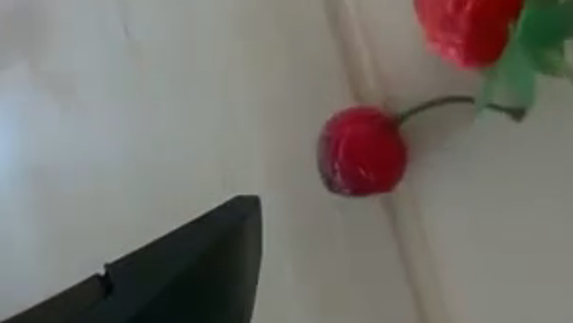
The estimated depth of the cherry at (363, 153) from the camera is 14.5cm.
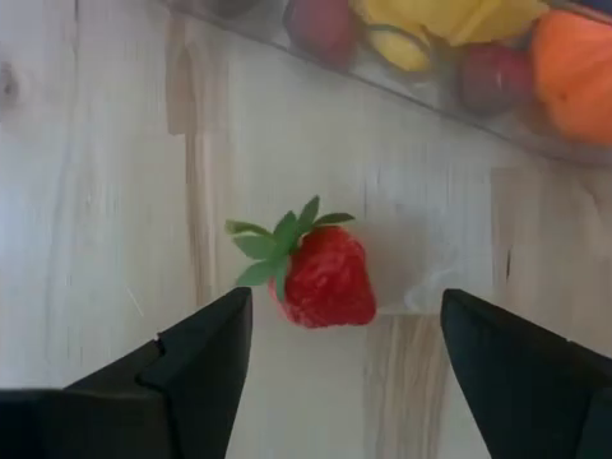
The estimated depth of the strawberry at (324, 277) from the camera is 12.2cm.
